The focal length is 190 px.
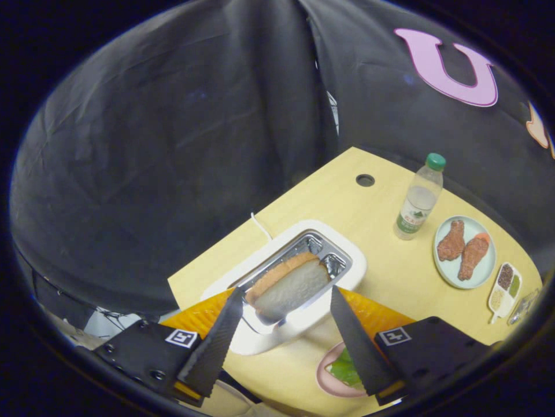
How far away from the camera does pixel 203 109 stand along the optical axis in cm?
44.9

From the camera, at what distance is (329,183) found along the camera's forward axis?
0.539 meters

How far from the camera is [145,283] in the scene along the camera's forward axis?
2.385 feet

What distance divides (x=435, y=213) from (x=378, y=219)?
16.7 centimetres

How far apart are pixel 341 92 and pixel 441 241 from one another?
605 millimetres

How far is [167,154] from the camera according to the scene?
0.480 meters

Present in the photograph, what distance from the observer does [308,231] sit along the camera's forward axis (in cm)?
24.9

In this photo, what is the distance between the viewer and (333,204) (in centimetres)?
47.9

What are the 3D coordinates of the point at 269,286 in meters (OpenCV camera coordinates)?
(-0.008, 0.078, 0.154)

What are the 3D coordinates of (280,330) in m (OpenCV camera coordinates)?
(0.000, 0.147, 0.162)

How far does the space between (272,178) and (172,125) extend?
42.6 centimetres

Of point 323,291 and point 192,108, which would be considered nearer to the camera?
point 323,291

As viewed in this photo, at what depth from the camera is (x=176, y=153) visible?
0.494 meters

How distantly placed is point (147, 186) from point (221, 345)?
1.964ft

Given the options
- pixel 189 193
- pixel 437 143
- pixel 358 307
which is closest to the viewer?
pixel 358 307

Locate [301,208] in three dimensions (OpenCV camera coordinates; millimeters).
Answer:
(63, 1, 497)

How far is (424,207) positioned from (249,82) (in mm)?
585

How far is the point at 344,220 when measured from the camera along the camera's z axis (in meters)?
0.436

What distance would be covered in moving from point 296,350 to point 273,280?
25.2 centimetres

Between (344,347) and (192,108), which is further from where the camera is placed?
(192,108)

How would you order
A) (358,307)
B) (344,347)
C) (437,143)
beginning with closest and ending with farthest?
(358,307)
(344,347)
(437,143)

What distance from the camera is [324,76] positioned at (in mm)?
490

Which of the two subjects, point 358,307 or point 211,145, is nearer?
point 358,307
